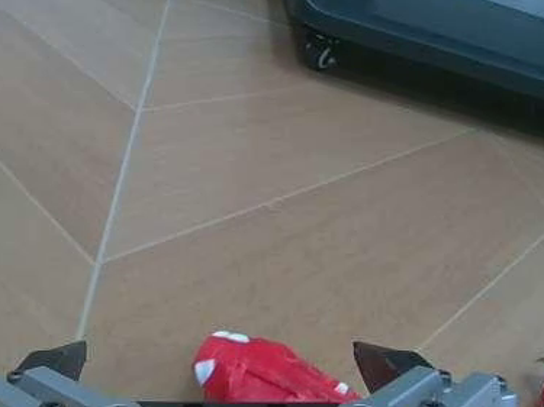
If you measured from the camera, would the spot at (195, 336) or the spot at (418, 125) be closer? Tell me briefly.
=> the spot at (195, 336)
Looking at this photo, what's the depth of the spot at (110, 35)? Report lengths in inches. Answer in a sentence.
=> It's roughly 23.3in from the lens.
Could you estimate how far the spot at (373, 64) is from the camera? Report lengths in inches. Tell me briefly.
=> Approximately 31.8in.
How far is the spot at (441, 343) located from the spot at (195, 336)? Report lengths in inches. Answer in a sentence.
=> That's roughly 6.2in.
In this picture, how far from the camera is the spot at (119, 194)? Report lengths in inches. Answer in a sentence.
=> It's 14.5in away.
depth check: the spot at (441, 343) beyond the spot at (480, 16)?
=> Nope
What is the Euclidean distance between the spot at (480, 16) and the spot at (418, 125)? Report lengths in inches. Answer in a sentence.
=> I'd say 11.7in.
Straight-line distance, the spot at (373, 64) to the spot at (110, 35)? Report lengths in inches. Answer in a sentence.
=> I'd say 14.8in.
